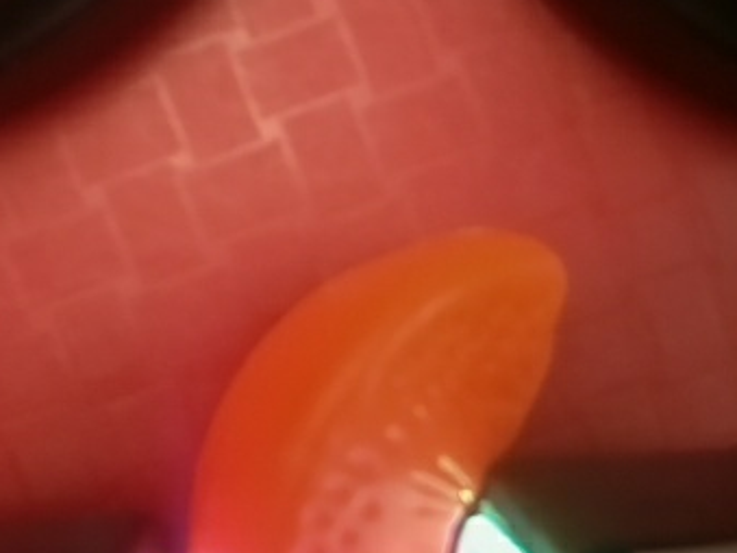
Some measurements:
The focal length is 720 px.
Q1. Please determine how far apart the point at column 196, row 416 and the orange segment at column 359, row 541 are. Use centimetres.
A1. Straight line: 1.9 centimetres.

Q2. Depth to the point at column 327, row 155, please. Use centimetres.
A2. The camera is 6.4 centimetres from the point at column 327, row 155.

